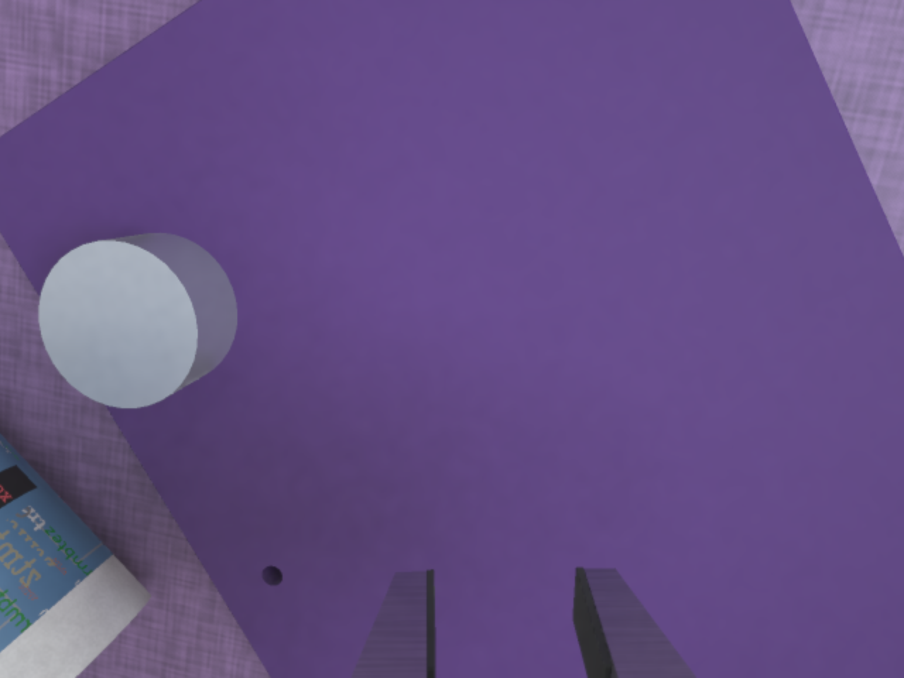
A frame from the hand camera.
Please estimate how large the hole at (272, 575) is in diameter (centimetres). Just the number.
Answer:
0.6
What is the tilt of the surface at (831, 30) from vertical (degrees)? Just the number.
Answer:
90
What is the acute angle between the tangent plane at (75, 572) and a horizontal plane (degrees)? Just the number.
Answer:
88
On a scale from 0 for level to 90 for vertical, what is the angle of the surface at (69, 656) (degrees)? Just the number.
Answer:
64
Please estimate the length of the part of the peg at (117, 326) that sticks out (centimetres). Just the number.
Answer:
2.1
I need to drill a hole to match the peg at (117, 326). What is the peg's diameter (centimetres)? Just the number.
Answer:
3.7
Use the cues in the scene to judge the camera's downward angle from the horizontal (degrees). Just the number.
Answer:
75
